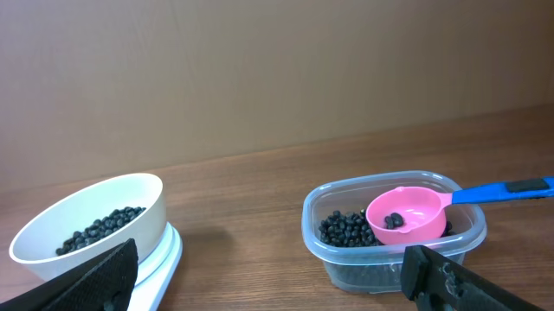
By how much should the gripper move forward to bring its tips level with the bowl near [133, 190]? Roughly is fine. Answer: About 11 in.
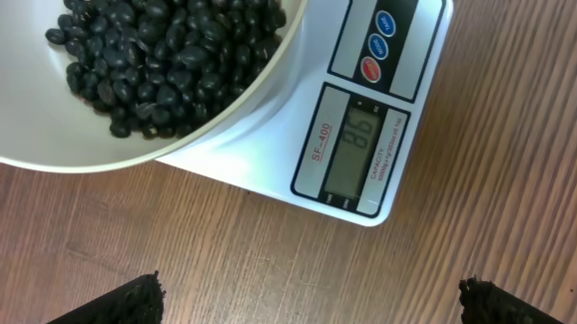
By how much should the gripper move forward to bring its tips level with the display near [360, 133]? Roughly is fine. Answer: About 4 in.
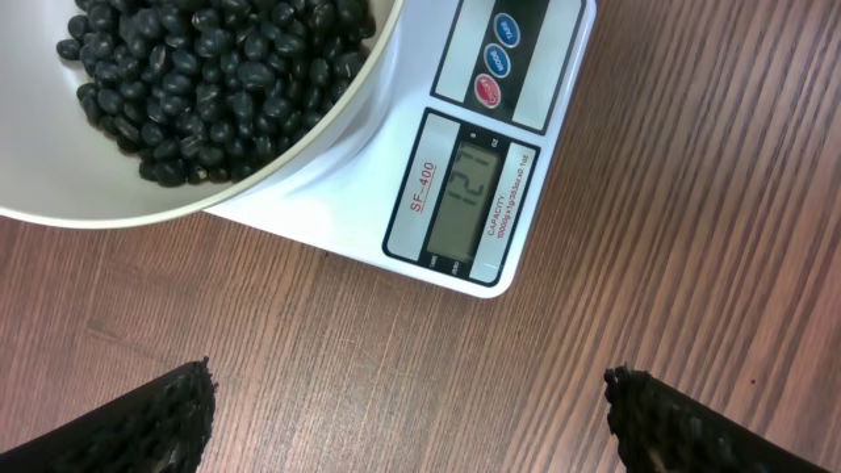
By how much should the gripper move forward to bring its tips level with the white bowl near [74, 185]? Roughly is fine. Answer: About 2 in.
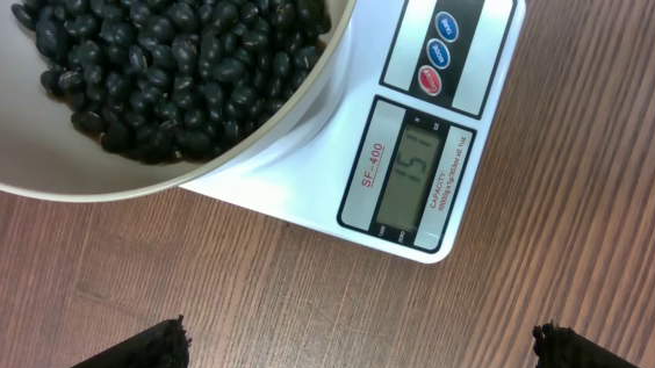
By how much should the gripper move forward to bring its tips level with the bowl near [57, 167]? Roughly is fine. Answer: About 2 in.
